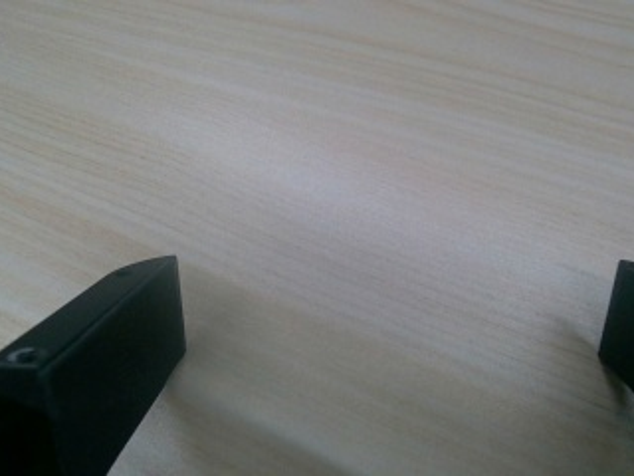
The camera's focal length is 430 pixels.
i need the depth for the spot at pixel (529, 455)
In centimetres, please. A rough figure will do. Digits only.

9

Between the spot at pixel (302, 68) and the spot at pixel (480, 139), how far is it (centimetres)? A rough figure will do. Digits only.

6

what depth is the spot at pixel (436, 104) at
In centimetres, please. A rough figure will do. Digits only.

13

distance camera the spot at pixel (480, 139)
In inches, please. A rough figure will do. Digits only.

5

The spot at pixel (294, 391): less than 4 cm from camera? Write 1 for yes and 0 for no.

0

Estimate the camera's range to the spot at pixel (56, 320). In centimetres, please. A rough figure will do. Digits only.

6

